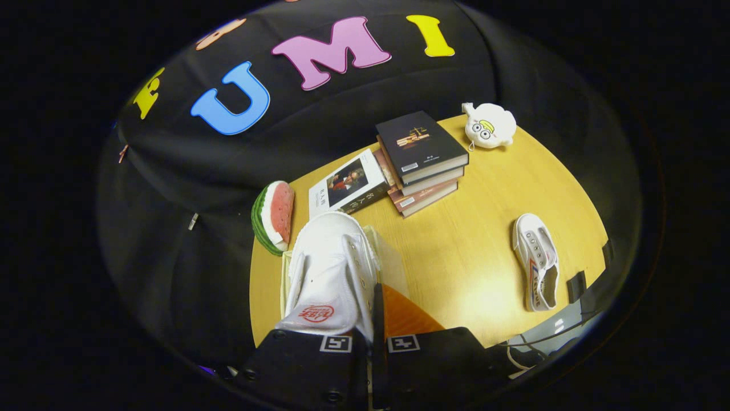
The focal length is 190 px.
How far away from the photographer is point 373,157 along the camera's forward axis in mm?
516

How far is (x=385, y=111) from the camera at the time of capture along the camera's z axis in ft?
2.09

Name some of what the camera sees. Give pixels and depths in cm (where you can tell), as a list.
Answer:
- wooden bench [473, 240]: 36.5 cm
- storage box [393, 265]
- watermelon-slice toy [274, 217]: 53.7 cm
- portrait cover [348, 185]: 51.2 cm
- orange panel [408, 317]
- white canvas shoe [333, 268]

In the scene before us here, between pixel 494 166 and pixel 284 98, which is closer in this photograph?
pixel 494 166

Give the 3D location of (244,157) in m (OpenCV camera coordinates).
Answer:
(-0.540, -0.275, 0.643)

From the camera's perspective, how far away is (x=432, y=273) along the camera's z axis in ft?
1.22

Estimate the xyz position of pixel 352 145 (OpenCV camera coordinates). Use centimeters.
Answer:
(-7.7, -32.8, 75.0)

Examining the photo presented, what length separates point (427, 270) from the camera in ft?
1.24

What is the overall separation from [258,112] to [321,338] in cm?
77.6

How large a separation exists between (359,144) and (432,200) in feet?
1.55

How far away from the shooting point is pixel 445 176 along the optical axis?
0.40 metres

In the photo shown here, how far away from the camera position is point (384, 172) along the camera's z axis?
49.8 centimetres

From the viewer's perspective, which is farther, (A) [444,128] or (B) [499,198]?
(A) [444,128]

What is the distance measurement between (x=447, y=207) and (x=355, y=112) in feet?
1.74

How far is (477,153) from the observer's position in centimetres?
46.8

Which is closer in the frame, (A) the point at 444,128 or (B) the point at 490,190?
(B) the point at 490,190

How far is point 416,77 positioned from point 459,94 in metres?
0.23

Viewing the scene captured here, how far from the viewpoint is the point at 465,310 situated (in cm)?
29.7
